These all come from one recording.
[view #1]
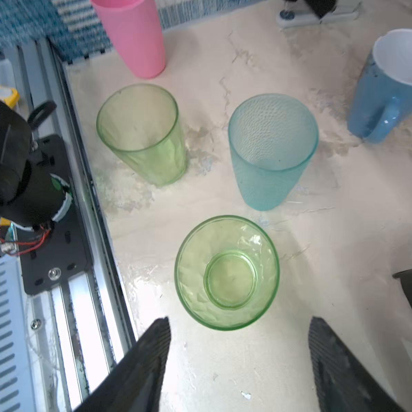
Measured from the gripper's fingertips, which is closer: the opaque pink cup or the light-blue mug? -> light-blue mug
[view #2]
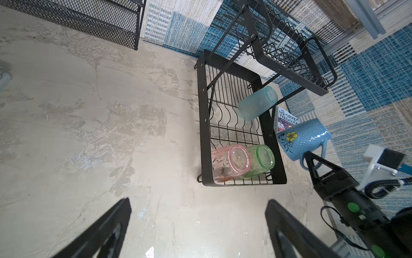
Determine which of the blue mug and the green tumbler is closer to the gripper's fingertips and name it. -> green tumbler
